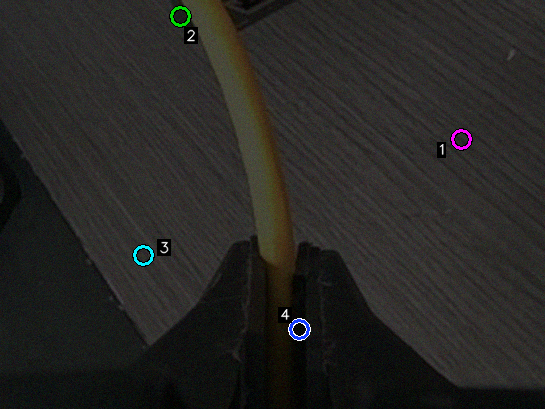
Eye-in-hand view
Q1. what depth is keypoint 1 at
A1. 22.7 centimetres.

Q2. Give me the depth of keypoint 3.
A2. 31.6 centimetres.

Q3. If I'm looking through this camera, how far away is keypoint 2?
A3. 27.1 centimetres.

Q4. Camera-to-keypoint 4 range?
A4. 12.1 centimetres.

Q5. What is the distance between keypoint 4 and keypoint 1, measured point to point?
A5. 12.5 centimetres.

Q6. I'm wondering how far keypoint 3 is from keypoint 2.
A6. 10.0 centimetres.

